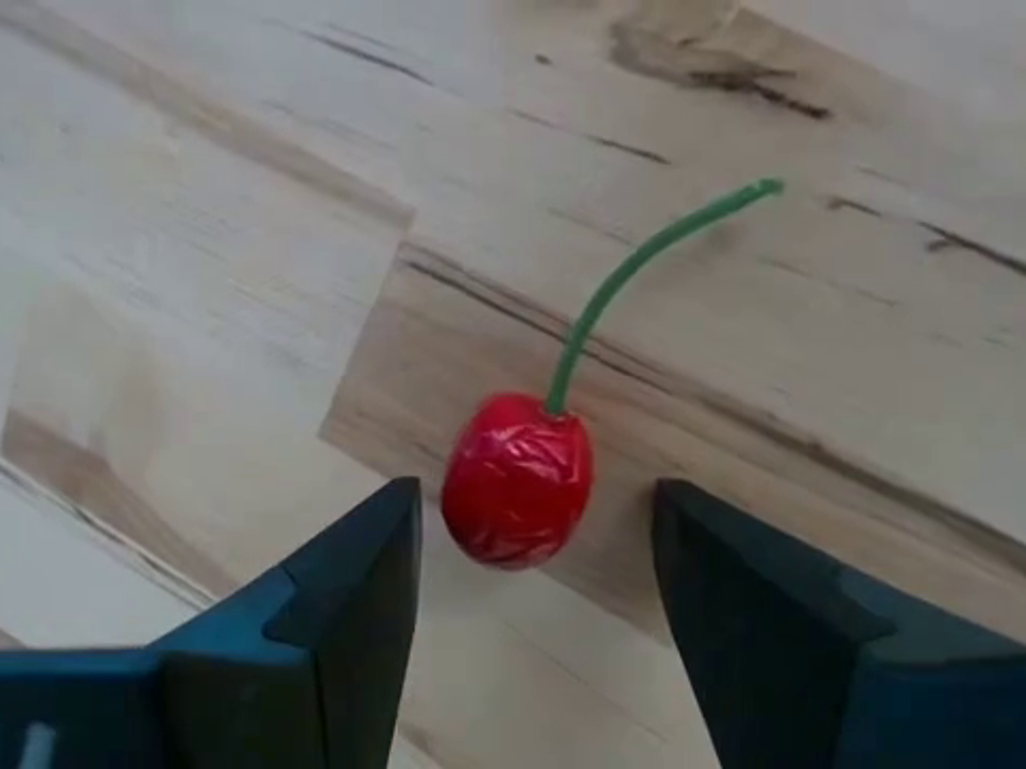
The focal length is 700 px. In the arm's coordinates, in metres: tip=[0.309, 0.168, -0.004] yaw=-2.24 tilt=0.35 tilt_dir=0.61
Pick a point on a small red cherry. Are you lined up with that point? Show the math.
Small red cherry: at (516, 481)
Spot straight below the gripper: (543, 504)
Error right in the image ≈ -0.001 m
Error up in the image ≈ 0.008 m
Image right, in the arm's axes = (cos(yaw), sin(yaw)) = (cos(-2.24), sin(-2.24)) = (-0.620, -0.784)
Image up, in the arm's axes = (-sin(yaw), cos(yaw)) = (0.784, -0.620)
Move = error right · image right + error up · image up = -0.001 · (-0.620, -0.784) + 0.008 · (0.784, -0.620) = (0.007, -0.004) m
Goal = tip + move = (0.309, 0.168) + (0.007, -0.004) = (0.316, 0.164) m
Distance to move = √(0.007² + (-0.004)²) = 0.008 m
Lined up (within 0.02 m)? 0.008 < 0.02, so yes
